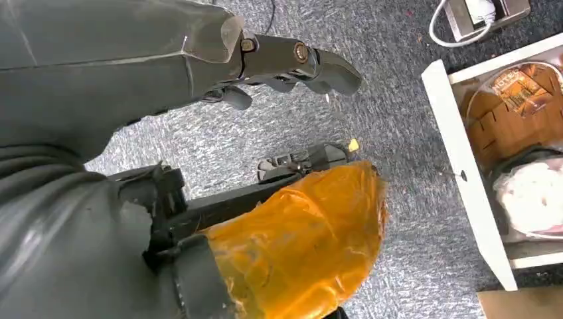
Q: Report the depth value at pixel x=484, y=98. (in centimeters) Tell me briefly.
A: Looking through the camera, pixel x=484, y=98 is about 53.6 cm away.
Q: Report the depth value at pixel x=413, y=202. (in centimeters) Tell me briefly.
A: Looking through the camera, pixel x=413, y=202 is about 63.4 cm away.
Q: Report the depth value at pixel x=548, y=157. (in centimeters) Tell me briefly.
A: Looking through the camera, pixel x=548, y=157 is about 49.6 cm away.
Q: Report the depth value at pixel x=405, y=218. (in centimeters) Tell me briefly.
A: Looking through the camera, pixel x=405, y=218 is about 64.7 cm away.
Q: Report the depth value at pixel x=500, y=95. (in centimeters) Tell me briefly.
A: Looking through the camera, pixel x=500, y=95 is about 52.6 cm away.
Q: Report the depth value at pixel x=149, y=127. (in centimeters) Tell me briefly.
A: Looking through the camera, pixel x=149, y=127 is about 87.9 cm away.
